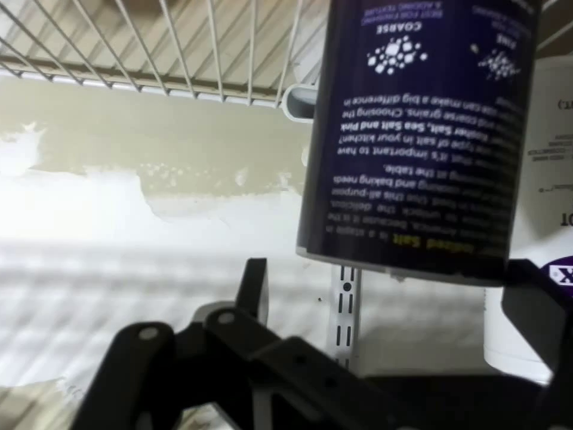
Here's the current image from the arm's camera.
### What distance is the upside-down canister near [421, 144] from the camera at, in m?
About 0.132m

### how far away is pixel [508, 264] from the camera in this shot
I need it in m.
About 0.149m

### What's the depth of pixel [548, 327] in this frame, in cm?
About 12.7cm

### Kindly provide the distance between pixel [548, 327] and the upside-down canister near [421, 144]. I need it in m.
About 0.066m

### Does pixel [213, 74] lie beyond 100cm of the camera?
No

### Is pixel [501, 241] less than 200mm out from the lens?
Yes

